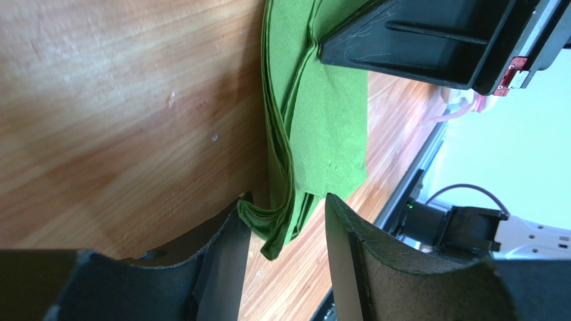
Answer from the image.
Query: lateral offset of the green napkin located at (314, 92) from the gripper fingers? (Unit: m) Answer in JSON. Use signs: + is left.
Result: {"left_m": -0.014}
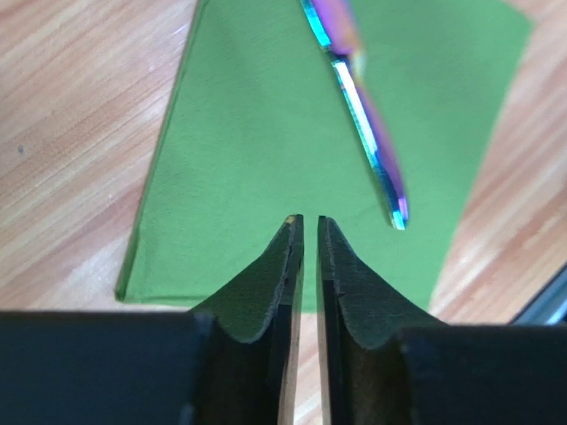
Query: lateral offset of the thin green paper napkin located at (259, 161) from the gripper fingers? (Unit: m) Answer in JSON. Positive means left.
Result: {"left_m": 0.026}
